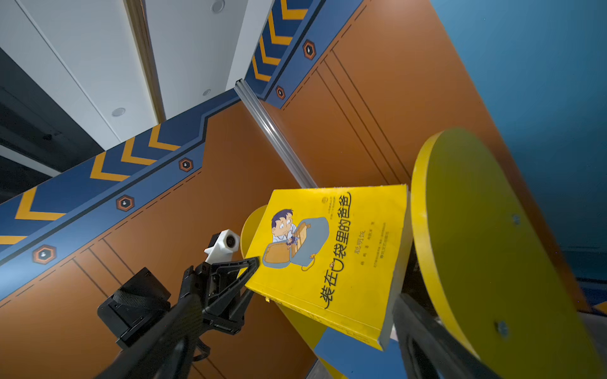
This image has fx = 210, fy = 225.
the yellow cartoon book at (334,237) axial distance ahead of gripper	12.7 centimetres.
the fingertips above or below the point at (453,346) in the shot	Above.
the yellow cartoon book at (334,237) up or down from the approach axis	Down.
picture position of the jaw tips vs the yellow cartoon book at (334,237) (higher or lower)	Lower.
